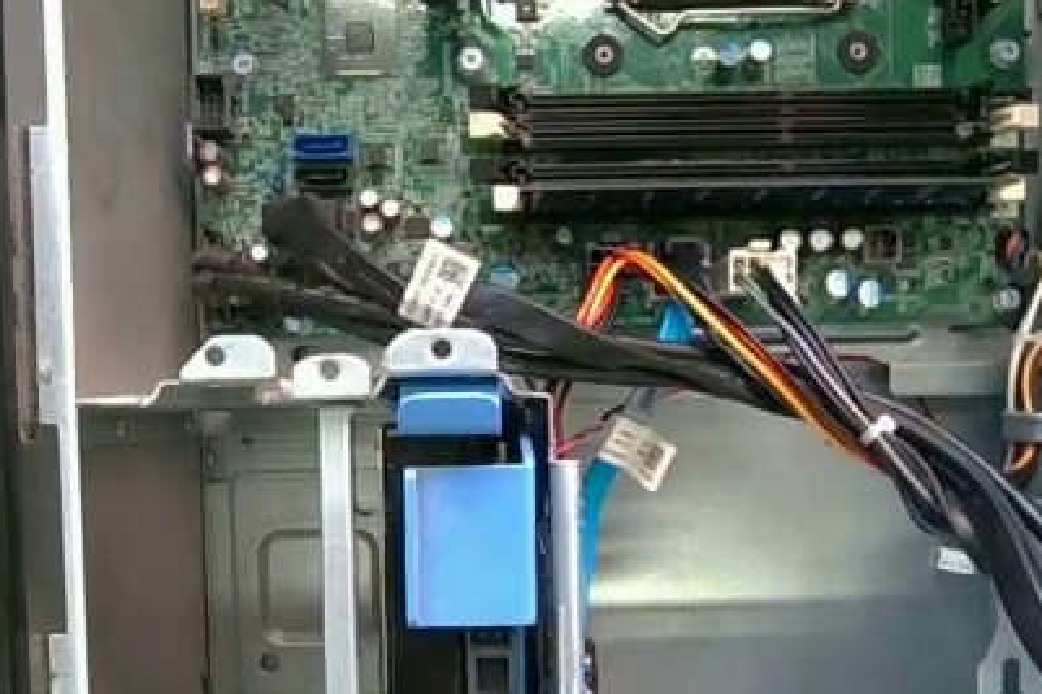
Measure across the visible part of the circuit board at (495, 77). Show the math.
Physical span ≈ 24.2 cm
Edge pixels: (198, 77), (1025, 77)
Span in pixels = 1025 - 198 = 827 px
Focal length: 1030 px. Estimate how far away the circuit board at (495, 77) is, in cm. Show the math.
Depth = focal length · physical span / span in pixels = 1030 · 24.2 / 827 = 30.1 cm
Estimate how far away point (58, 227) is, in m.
0.153
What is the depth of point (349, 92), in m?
0.301
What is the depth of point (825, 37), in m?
0.301
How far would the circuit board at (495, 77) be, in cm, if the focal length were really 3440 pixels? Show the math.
Depth = focal length · physical span / span in pixels = 3440 · 24.2 / 827 = 100.7 cm
